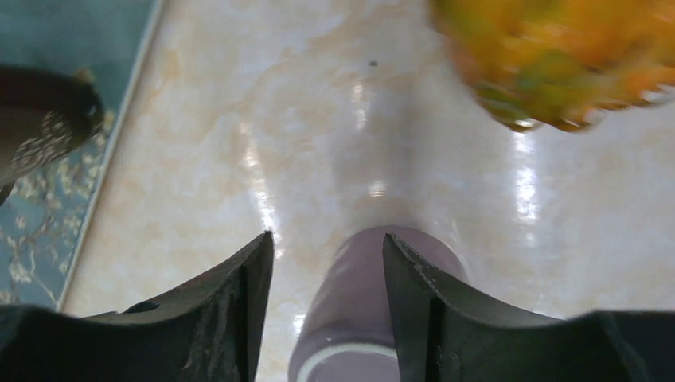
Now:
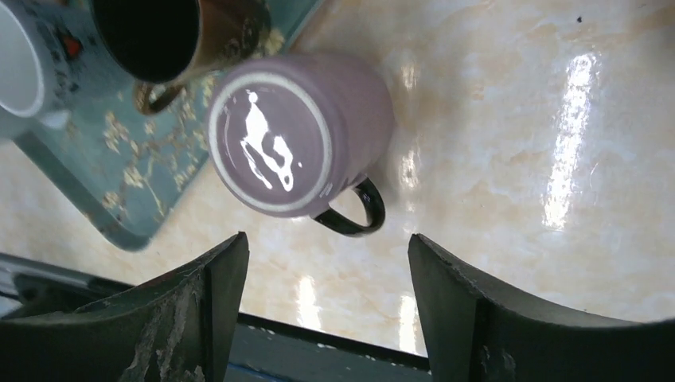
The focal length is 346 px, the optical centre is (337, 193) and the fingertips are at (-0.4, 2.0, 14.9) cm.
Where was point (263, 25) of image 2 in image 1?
[95, 110]
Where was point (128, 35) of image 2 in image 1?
out of view
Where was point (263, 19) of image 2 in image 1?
[94, 104]
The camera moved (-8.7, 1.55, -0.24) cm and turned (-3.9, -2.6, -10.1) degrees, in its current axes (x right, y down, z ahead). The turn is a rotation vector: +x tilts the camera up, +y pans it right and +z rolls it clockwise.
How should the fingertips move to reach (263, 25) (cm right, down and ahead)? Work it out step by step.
Same point in image 1: (95, 110)
Lens distortion: small
With the camera's turn undone = (95, 110) rotated by (3.9, 2.6, 10.1) degrees = (132, 48)
Parallax in x = 132 - 263 = -131 px
Pixels from centre = 132 - 337 = -205 px
Depth = (focal length * move right - pixels from centre * move ahead) / parallax = (346 * (-8.7) - (-205) * (-0.24)) / (-131) = (-3010.2 - 49.2) / (-131) = -3059.4 / (-131) = 23.4 cm
Right of the camera ~ -5.1 cm
Down from the camera ~ -11.5 cm
From the fingertips = (right, down, depth) - fingertips = (-5.1, -11.5, 23.4) - (-0.4, 2.0, 14.9) = (-4.7, -13.5, 8.5) cm
Between the fingers? no
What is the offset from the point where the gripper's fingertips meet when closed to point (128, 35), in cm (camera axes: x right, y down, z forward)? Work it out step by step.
Same point in image 1: out of view, so can't triangulate
Depth ~ 18.4 cm
Right of the camera ~ -11.3 cm
Down from the camera ~ -8.5 cm
From the fingertips = (right, down, depth) - fingertips = (-11.3, -8.5, 18.4) - (-0.4, 2.0, 14.9) = (-10.9, -10.5, 3.5) cm
Between the fingers? no
